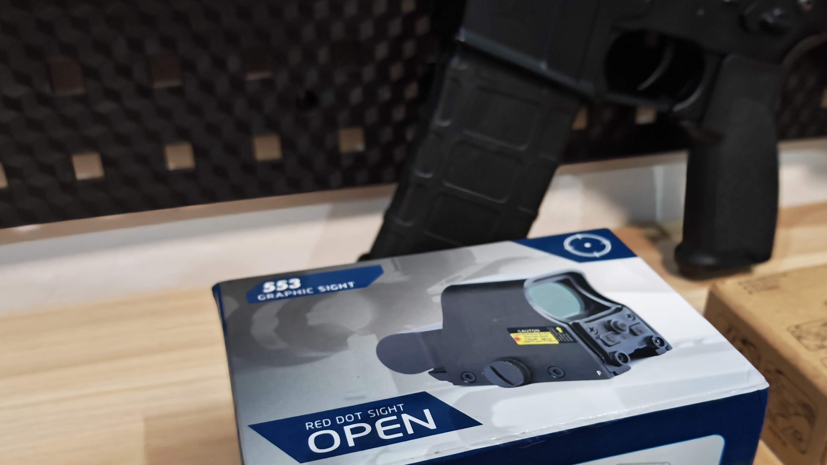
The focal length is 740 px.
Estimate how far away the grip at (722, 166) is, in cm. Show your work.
Edge pixels: (748, 58), (719, 276)
True span ~ 11.7 cm
Span in the image = sqrt((748 - 719)**2 + (276 - 58)**2) = 220 px
Distance = focal length * true span / span in the image = 740 * 11.7 / 220 = 39.4 cm
